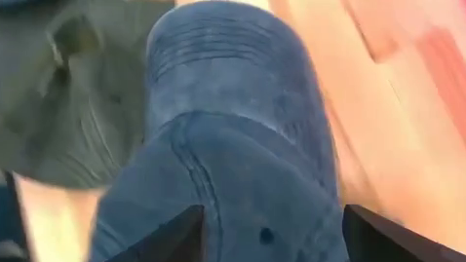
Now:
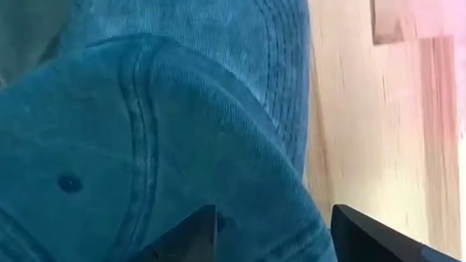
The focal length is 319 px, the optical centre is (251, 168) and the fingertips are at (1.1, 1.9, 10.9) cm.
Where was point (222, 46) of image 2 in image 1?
[235, 101]
